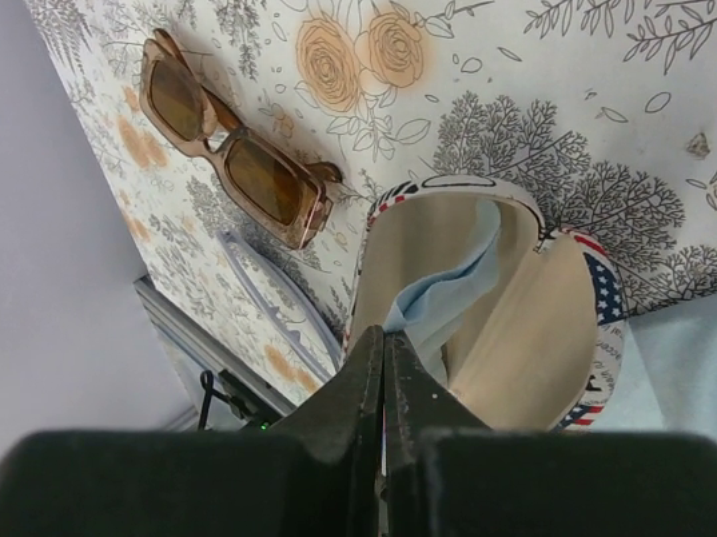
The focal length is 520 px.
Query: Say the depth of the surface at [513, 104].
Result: 16.5 centimetres.
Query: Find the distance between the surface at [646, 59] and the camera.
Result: 13.0 centimetres.
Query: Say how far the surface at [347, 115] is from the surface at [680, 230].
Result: 13.9 centimetres.
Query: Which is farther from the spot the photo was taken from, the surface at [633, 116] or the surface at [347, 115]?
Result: The surface at [347, 115].
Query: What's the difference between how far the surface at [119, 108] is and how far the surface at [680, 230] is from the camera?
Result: 27.3 centimetres.
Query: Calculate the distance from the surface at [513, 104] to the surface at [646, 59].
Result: 4.3 centimetres.
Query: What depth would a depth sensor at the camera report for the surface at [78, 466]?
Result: 3.3 centimetres.
